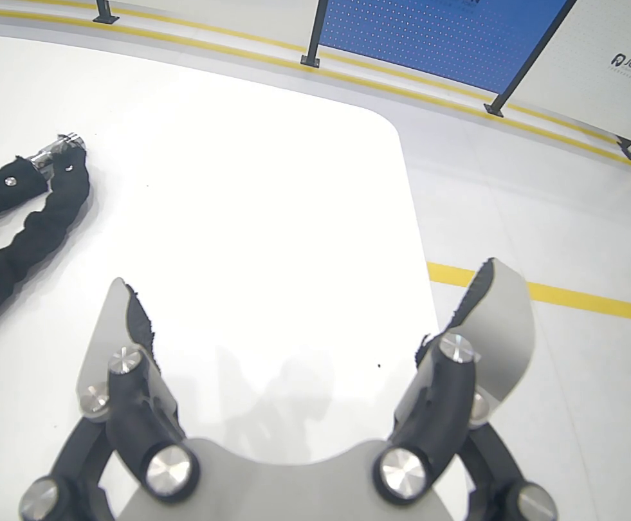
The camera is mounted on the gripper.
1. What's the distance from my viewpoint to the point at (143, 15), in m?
around 2.002 m
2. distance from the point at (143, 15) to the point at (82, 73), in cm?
around 241.7 cm
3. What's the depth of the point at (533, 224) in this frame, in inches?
around 64.2 in
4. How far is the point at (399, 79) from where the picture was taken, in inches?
around 88.0 in
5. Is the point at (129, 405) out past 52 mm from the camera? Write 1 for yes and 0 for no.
1
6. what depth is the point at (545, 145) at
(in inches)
around 86.1 in
